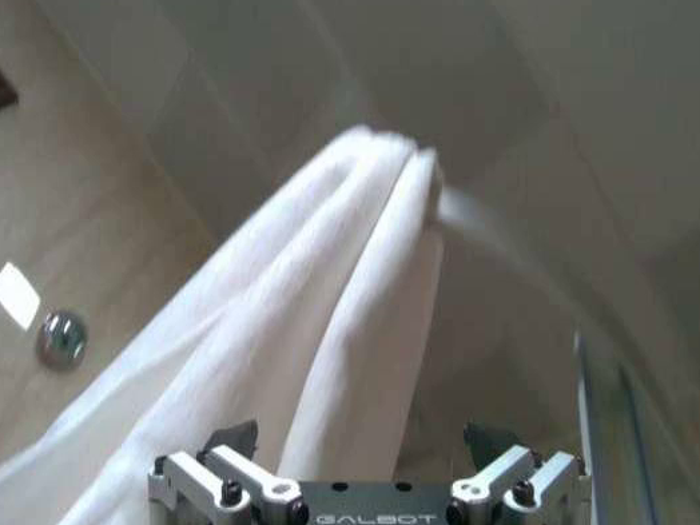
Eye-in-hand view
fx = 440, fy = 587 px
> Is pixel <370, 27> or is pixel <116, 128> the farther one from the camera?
Pixel <116, 128> is farther.
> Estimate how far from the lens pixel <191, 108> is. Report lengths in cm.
Estimated at 111.6 centimetres.
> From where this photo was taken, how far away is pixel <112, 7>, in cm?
109.3 centimetres.
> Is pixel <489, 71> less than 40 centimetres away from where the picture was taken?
no
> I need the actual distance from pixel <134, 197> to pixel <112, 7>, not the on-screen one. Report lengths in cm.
Best guess: 35.7 centimetres.
